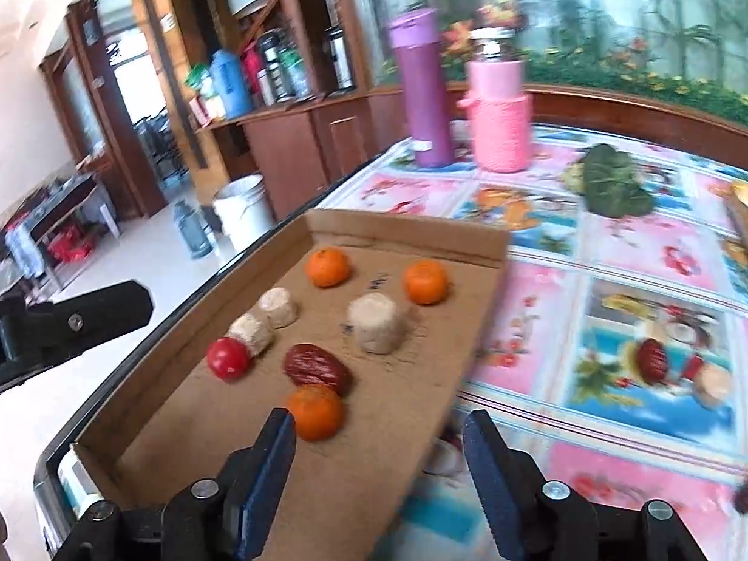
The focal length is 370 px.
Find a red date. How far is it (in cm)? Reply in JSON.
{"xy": [318, 366], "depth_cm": 21.6}
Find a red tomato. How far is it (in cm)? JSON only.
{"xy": [229, 359], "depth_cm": 23.6}
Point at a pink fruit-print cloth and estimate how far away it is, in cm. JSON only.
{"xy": [657, 325], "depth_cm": 21.3}
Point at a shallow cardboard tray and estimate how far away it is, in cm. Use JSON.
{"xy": [414, 447], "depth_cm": 19.1}
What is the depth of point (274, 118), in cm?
139.1
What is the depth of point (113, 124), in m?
2.460
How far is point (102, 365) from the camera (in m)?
1.543
